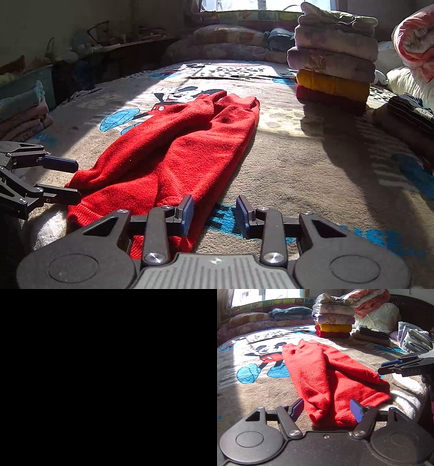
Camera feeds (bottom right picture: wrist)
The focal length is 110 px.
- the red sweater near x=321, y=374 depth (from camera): 0.221 m
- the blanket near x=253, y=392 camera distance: 0.198 m
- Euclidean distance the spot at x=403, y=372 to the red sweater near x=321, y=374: 0.166 m
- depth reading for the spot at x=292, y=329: 0.881 m
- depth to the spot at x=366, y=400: 0.198 m
